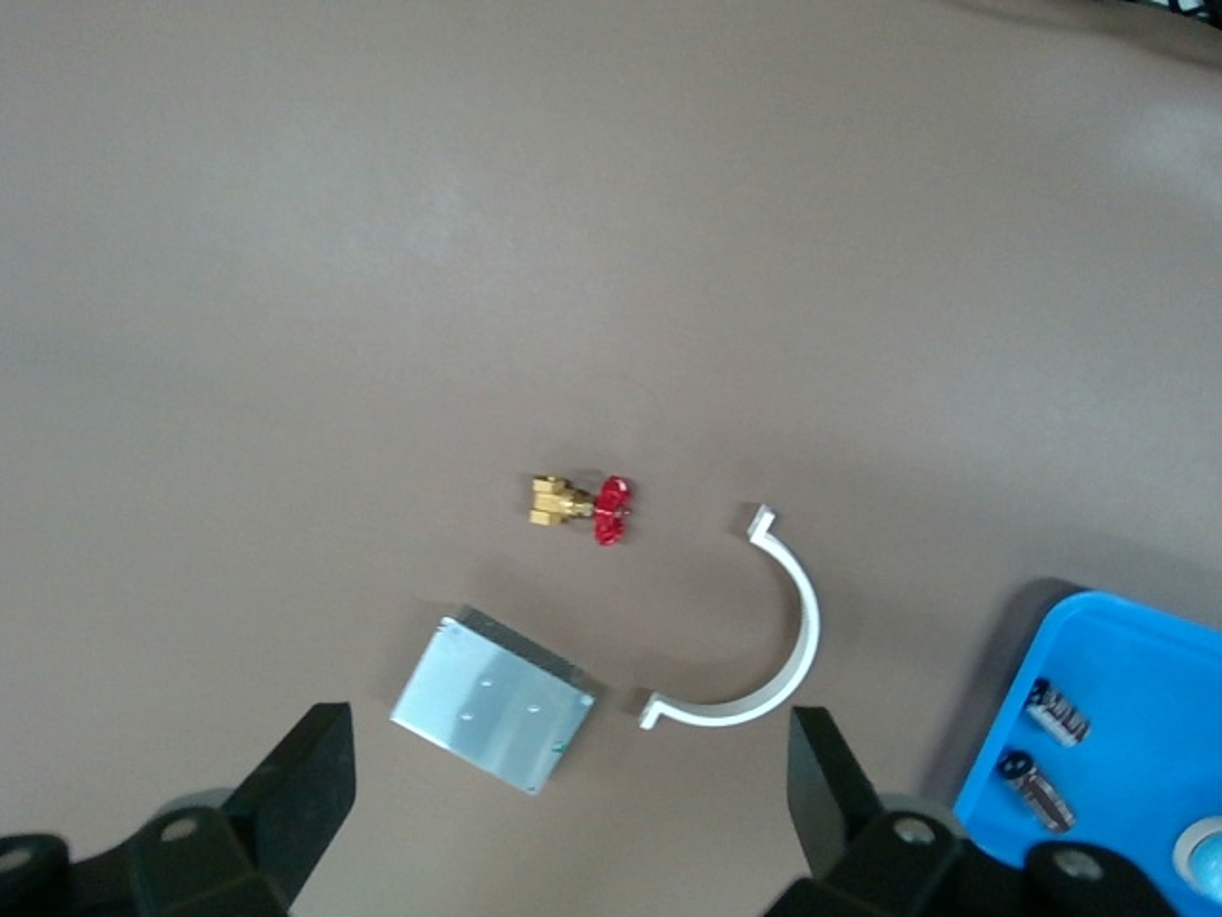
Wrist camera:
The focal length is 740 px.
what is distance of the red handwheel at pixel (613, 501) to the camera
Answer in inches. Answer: 21.1 in
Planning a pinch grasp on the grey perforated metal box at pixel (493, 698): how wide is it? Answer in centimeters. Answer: 13.1 cm
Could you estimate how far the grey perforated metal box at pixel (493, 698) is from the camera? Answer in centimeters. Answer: 56.8 cm
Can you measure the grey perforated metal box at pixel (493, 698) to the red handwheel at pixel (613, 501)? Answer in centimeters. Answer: 18.2 cm
